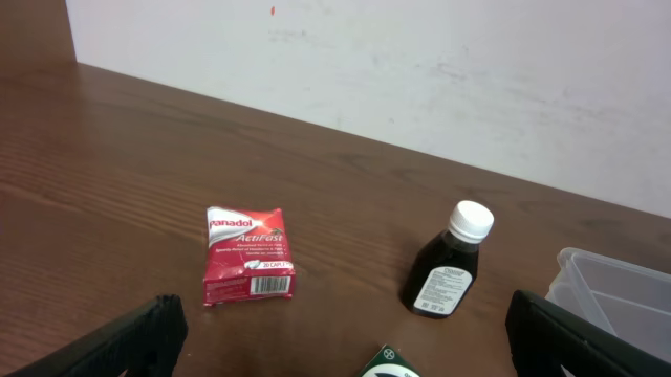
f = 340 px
### Sorting the image centre and the bottle seen at column 444, row 272 by x descending, which comes first, the object or the centre?
The object

### With x increasing rightward, is the step dx from the image centre to the white cap seen at column 472, row 219 positive?
Yes

